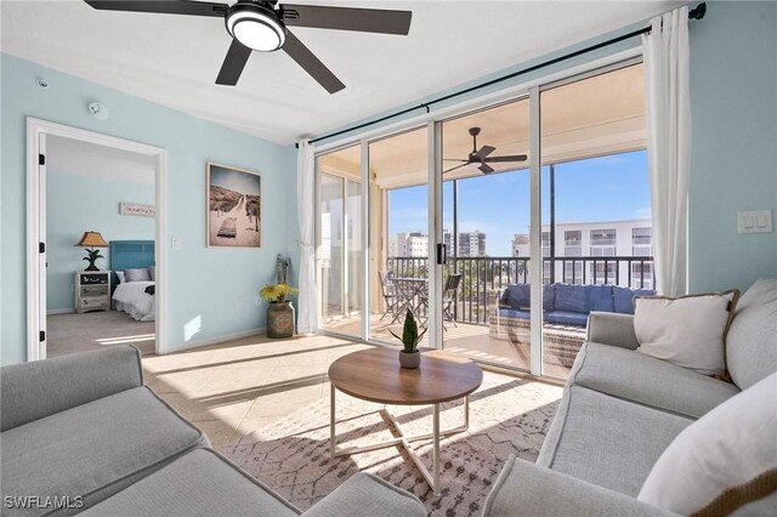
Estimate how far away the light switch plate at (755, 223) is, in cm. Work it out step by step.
Endpoints: (737, 223), (772, 220)
Real size ≈ 20.5 cm
Size in pixels = √((772 − 737)² + (223 − 220)²) = 35 px
Focal length ≈ 330 px
Depth = focal length × real size / size in pixels = 330 × 20.5 / 35 = 193.3 cm
